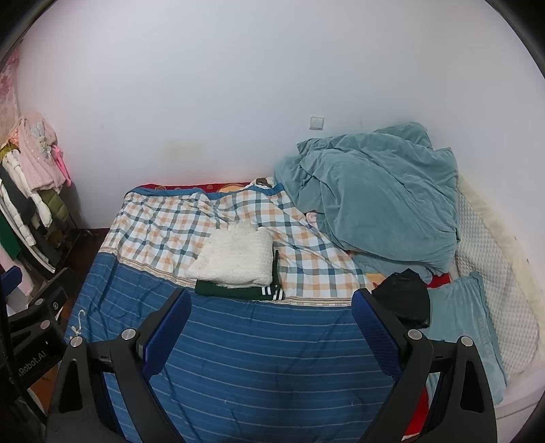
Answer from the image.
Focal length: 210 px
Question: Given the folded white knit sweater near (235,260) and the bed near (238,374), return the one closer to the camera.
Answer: bed

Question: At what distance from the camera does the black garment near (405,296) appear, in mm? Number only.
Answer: 787

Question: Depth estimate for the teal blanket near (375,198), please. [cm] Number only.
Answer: 91.8

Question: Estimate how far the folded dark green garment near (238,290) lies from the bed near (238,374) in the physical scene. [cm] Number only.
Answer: 35.1

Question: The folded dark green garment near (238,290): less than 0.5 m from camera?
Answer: No

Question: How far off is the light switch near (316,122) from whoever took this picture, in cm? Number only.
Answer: 121.9

